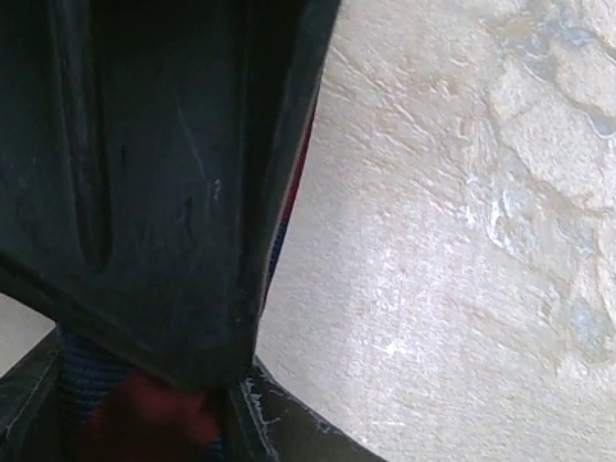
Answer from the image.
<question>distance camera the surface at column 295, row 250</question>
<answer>I'd say 6 inches.</answer>
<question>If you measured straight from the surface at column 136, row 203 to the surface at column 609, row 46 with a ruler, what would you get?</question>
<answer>Roughly 6 inches.</answer>
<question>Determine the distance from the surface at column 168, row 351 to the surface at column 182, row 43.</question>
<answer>approx 2 inches</answer>
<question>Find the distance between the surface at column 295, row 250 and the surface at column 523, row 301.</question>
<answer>About 2 inches.</answer>
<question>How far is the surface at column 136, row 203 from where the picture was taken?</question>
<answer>Roughly 3 inches.</answer>
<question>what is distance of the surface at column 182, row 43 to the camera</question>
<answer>Its depth is about 3 inches.</answer>
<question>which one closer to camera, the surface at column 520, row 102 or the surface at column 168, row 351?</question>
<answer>The surface at column 168, row 351 is nearer.</answer>
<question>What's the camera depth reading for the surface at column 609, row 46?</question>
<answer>Somewhere near 8 inches.</answer>
